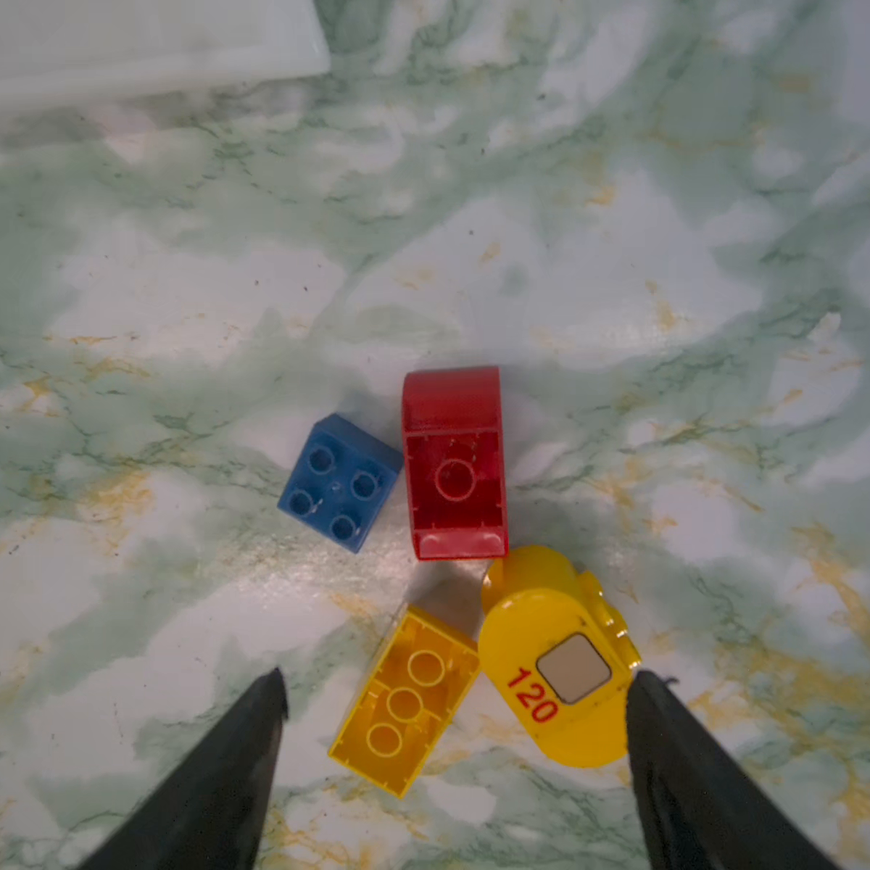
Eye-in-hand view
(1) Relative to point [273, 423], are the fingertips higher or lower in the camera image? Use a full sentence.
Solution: In the camera image, the fingertips appear lower than point [273, 423].
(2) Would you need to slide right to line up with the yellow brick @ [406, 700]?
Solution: no
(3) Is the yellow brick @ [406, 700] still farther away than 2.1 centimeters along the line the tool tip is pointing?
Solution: yes
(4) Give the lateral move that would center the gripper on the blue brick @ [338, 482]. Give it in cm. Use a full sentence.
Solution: The lateral move that lines the hand up with the blue brick @ [338, 482] is 4 centimeters left.
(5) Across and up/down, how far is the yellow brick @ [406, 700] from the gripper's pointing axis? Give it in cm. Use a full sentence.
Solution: In the gripper's own frame, pointing the fingers straight at the yellow brick @ [406, 700] calls for a shift of 1 centimeter left and 7 centimeters down.
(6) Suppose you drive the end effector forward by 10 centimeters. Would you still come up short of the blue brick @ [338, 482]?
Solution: no
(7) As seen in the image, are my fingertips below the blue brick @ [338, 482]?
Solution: Yes.
